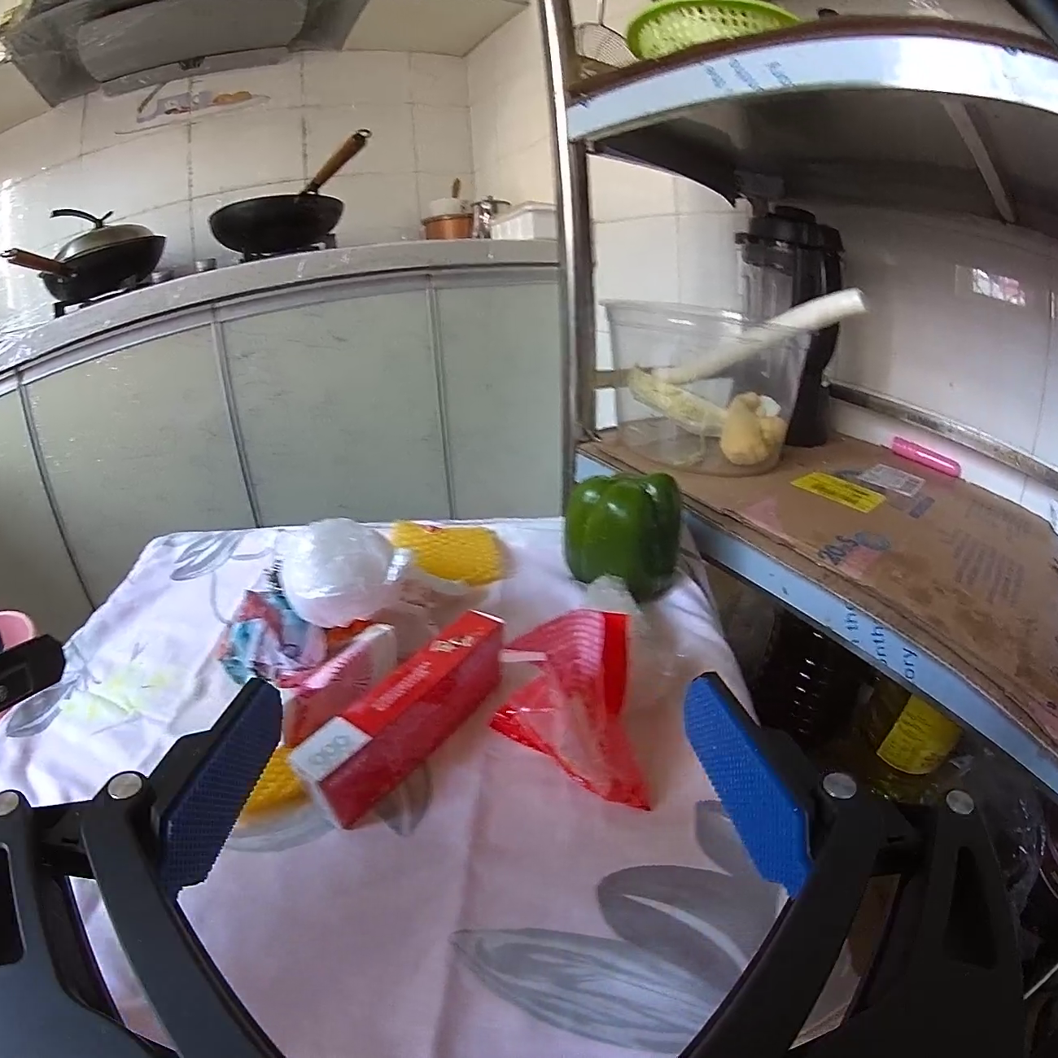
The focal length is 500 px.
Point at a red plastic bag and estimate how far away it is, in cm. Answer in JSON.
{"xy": [564, 714], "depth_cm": 21.2}
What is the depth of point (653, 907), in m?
0.157
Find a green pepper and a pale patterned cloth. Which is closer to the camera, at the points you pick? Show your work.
Green pepper: at (623, 523), depth ≈ 31.8 cm
Pale patterned cloth: at (510, 912), depth ≈ 16.4 cm
Comparison: 16.4 < 31.8
Closer to the camera: pale patterned cloth
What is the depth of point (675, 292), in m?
0.799
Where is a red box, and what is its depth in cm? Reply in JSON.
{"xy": [365, 751], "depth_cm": 20.8}
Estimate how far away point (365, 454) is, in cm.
93.3
